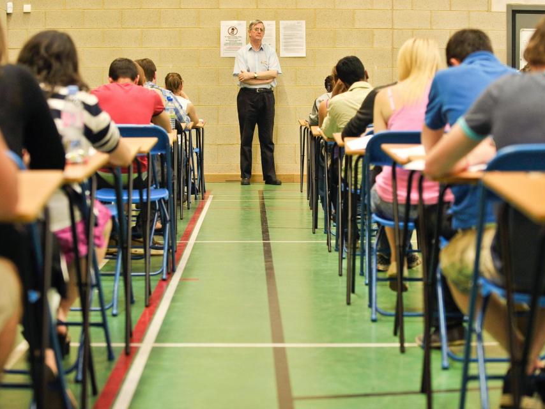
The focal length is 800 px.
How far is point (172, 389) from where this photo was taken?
8.51 ft

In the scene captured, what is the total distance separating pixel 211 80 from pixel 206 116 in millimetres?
406

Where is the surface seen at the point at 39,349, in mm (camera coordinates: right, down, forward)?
(-533, 332, 1832)

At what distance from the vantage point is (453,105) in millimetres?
2539

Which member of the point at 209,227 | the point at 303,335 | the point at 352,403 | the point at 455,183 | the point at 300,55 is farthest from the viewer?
the point at 300,55

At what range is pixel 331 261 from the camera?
4660mm

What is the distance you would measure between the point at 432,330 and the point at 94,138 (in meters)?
1.51

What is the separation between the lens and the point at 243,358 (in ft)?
9.59

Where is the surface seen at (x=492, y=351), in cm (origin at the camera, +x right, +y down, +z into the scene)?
(82, 55, 300)

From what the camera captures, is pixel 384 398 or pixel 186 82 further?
pixel 186 82

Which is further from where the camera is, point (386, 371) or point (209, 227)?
point (209, 227)

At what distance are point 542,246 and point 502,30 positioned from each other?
768cm

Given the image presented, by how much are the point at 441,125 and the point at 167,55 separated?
6.58m

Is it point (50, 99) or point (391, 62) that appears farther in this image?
point (391, 62)

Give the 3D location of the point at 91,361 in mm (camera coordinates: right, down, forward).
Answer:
(-585, 507, 2587)

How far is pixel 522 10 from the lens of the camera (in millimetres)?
8815

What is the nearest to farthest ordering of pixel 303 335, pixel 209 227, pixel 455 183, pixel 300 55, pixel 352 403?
1. pixel 455 183
2. pixel 352 403
3. pixel 303 335
4. pixel 209 227
5. pixel 300 55

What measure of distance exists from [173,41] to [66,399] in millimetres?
7068

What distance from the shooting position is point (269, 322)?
11.2 ft

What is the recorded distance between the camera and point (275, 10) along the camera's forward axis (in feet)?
28.6

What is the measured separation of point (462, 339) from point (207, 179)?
6183mm

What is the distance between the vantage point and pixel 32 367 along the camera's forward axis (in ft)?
6.18

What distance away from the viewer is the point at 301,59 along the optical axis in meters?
8.77
